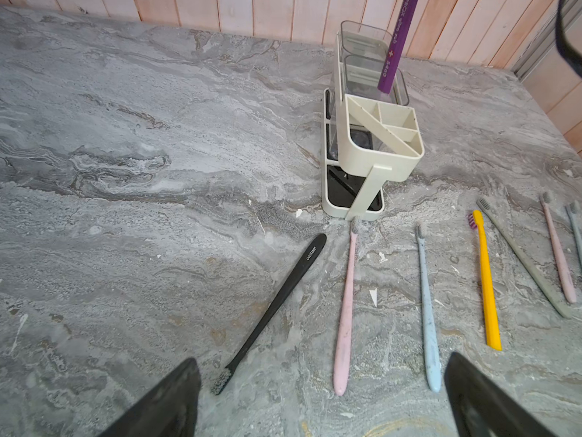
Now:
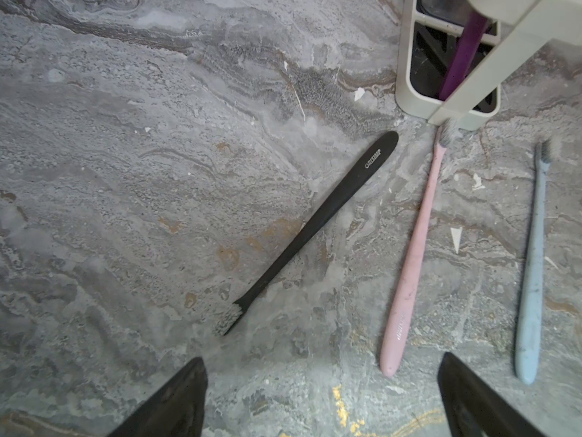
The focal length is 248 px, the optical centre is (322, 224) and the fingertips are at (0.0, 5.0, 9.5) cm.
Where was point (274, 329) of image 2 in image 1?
[254, 384]
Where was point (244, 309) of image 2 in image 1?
[232, 372]
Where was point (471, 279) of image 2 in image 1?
[388, 323]
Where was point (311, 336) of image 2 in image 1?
[281, 384]
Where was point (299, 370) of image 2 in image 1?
[275, 413]
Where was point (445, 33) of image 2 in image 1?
[343, 169]
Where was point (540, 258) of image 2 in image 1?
[429, 301]
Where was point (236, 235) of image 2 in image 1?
[223, 319]
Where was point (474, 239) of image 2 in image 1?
[386, 295]
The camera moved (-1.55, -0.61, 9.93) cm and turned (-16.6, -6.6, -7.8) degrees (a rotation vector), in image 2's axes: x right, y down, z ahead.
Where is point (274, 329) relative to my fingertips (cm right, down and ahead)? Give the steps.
Same point in image 1: (254, 384)
Lens distortion: small, but non-square pixels can throw off triangulation
Depth by eye ≈ 16.2 cm
Right of the camera ≈ -3.1 cm
Down from the camera ≈ 6.4 cm
From the fingertips = (right, down, depth) - fingertips = (-3.1, 6.4, 16.2) - (0.0, 5.0, 9.5) = (-3.1, 1.4, 6.7) cm
If I closed now, would that point be between the fingertips? no
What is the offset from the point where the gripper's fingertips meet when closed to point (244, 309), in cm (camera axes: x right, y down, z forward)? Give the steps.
Same point in image 1: (232, 372)
Lens distortion: small, but non-square pixels can throw off triangulation
Depth by eye ≈ 15.5 cm
Right of the camera ≈ -4.9 cm
Down from the camera ≈ 5.0 cm
From the fingertips = (right, down, depth) - fingertips = (-4.9, 5.0, 15.5) - (0.0, 5.0, 9.5) = (-4.9, 0.0, 6.0) cm
If I closed now, would that point be between the fingertips? no
